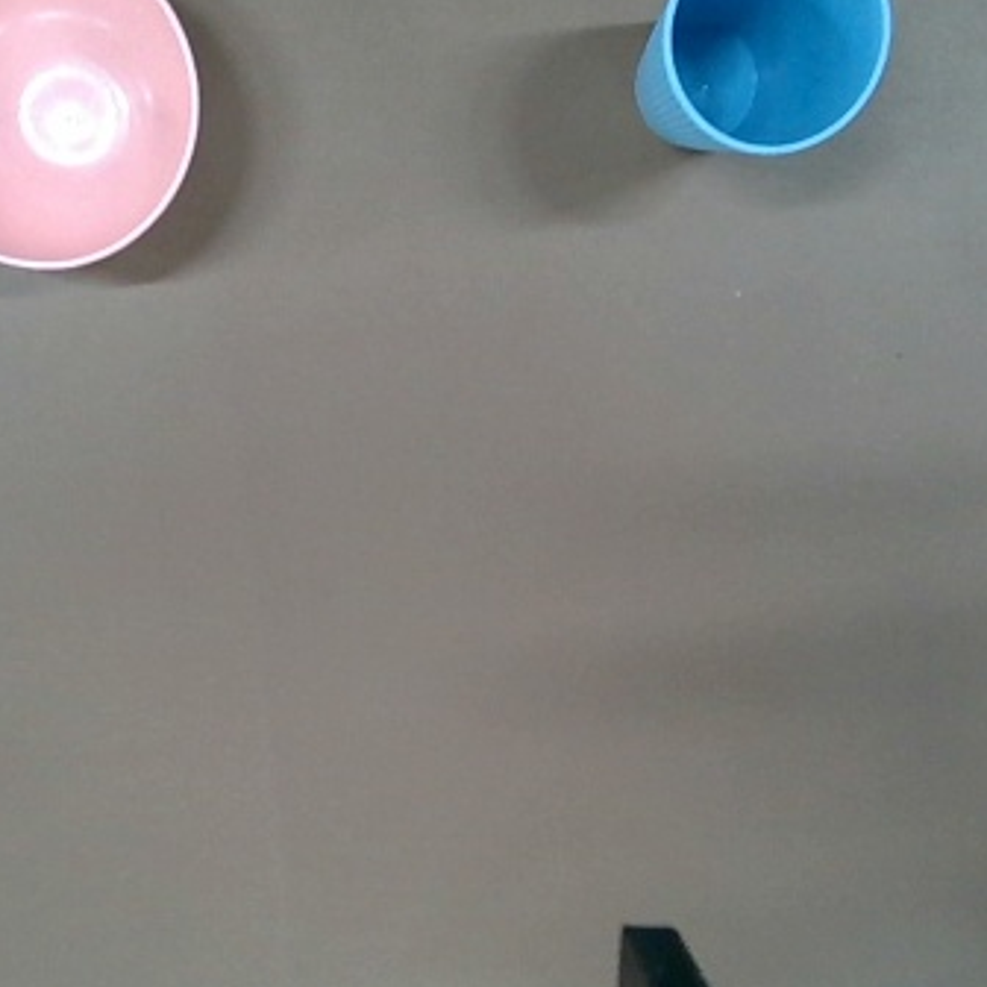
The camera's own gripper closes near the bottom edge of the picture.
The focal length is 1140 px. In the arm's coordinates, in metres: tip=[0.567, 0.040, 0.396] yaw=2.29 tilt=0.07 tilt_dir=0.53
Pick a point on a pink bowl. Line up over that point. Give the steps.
Pink bowl: at (33, 89)
Where the gripper would land: (352, 504)
Gap right in the image ≈ -0.140 m
Gap up in the image ≈ 0.191 m
Image right, in the arm's axes = (cos(yaw), sin(yaw)) = (cos(2.29), sin(2.29)) = (-0.659, 0.752)
Image up, in the arm's axes = (-sin(yaw), cos(yaw)) = (-0.752, -0.659)
Move = gap right · image right + gap up · image up = -0.140 · (-0.659, 0.752) + 0.191 · (-0.752, -0.659) = (-0.051, -0.231) m
Goal = tip + move = (0.567, 0.040) + (-0.051, -0.231) = (0.516, -0.191) m
Length of the move = √((-0.051)² + (-0.231)²) = 0.237 m
Lined up already (within 0.02 m)? 0.237 ≥ 0.02, so no
